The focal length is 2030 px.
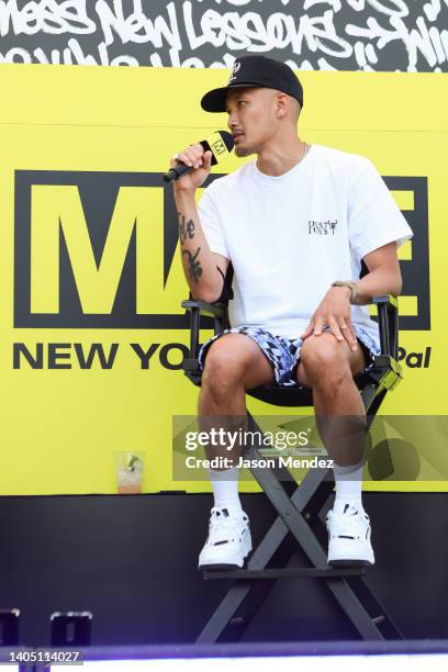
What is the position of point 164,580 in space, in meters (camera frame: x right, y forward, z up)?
(-0.16, 5.37, -0.65)

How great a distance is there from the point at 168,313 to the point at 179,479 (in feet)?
1.84

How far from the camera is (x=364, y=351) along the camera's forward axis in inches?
202

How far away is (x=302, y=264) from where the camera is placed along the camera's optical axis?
18.1ft

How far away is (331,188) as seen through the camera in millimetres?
5632

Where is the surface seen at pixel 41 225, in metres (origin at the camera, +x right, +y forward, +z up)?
(-0.59, 6.56, 0.36)

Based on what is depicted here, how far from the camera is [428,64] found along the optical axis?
22.7 ft

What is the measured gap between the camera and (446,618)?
540cm

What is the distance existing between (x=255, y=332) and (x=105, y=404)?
4.60 ft

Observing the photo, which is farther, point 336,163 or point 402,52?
point 402,52

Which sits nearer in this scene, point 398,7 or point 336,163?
point 336,163

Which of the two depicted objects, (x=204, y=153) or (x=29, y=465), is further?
(x=29, y=465)

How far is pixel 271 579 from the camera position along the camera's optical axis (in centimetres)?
490

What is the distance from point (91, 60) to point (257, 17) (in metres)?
0.59

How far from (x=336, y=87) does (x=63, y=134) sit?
953 millimetres

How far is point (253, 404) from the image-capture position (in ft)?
21.5

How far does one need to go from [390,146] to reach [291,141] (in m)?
1.15

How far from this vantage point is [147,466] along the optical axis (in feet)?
21.1

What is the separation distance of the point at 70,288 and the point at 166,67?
0.85 m

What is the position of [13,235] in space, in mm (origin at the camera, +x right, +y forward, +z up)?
(-676, 6520, 323)

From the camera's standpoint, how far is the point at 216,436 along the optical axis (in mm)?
4892
